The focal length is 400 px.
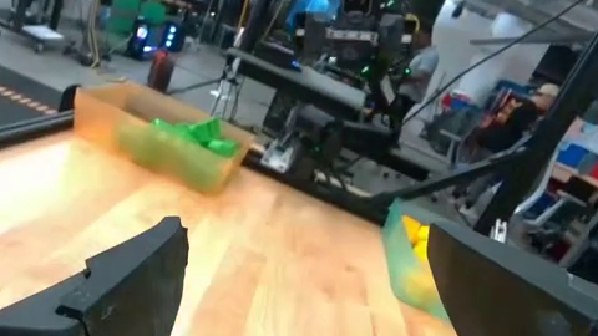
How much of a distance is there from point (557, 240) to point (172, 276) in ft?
14.694

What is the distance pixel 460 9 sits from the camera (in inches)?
183.05

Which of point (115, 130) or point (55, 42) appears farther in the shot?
point (55, 42)

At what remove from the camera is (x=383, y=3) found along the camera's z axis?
0.644m

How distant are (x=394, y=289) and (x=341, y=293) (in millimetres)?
105

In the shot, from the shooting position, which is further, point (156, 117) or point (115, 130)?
point (156, 117)

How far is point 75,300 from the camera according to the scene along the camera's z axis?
2.46 inches

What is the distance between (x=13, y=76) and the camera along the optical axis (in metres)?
3.012

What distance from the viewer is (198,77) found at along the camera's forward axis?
191.19 inches

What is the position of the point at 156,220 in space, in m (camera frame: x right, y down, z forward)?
(-0.173, 0.064, 0.476)

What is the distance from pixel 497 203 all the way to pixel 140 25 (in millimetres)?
4998

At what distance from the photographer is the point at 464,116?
4340mm

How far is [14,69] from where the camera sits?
10.359 ft

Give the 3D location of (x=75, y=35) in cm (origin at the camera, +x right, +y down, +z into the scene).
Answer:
(-250.5, -148.5, 437.0)

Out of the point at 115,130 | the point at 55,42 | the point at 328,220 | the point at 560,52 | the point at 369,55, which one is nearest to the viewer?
the point at 115,130

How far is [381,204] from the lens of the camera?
31.40 inches

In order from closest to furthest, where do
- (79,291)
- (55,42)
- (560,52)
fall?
(79,291) < (55,42) < (560,52)

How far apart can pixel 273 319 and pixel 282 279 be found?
77 millimetres

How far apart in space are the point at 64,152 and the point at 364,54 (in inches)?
17.98

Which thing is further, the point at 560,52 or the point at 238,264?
the point at 560,52

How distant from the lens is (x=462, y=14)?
4.657 m

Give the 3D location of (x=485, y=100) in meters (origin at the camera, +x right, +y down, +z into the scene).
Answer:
(1.996, -0.728, 4.473)
